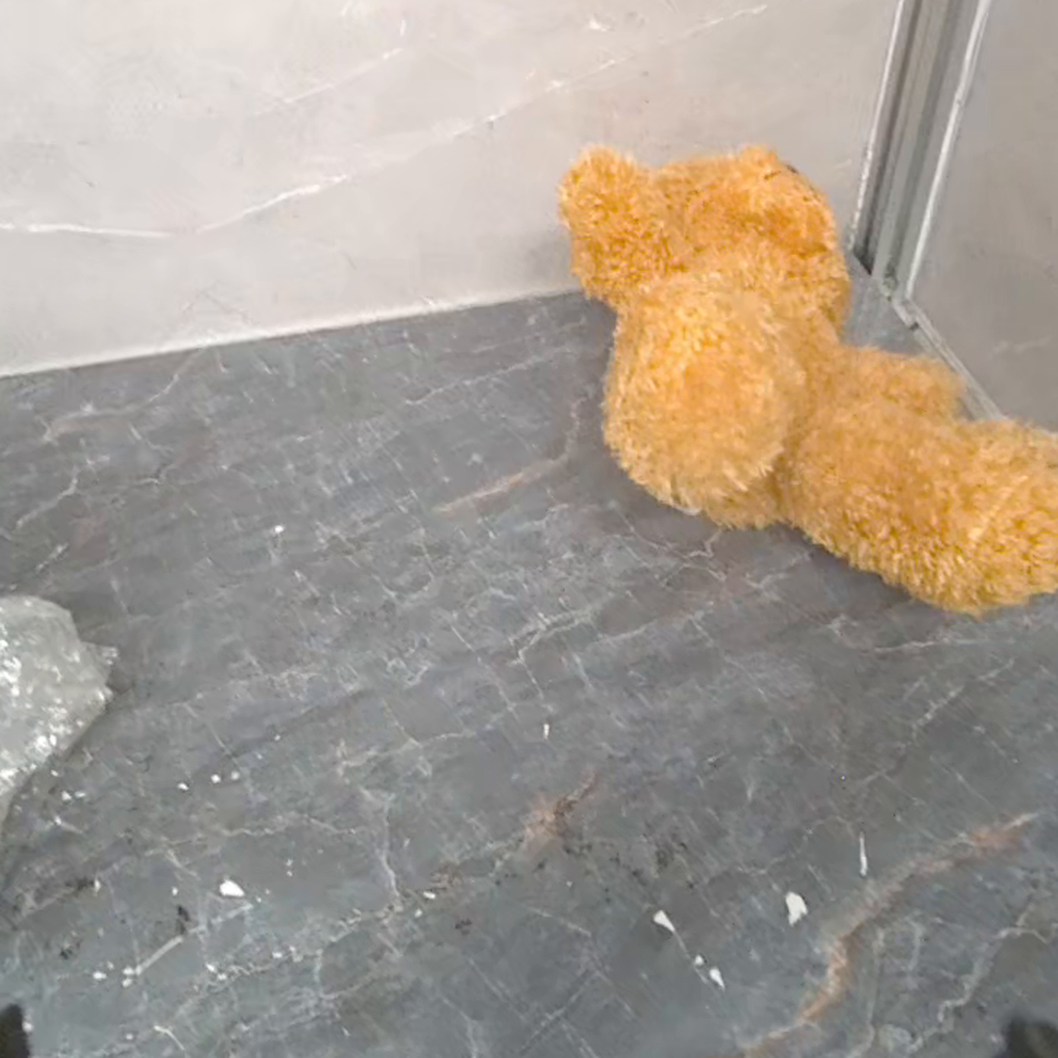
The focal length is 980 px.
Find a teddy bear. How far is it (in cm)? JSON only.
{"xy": [767, 425], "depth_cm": 32.3}
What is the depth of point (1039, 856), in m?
0.361
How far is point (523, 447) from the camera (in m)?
0.525
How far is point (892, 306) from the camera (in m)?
0.638
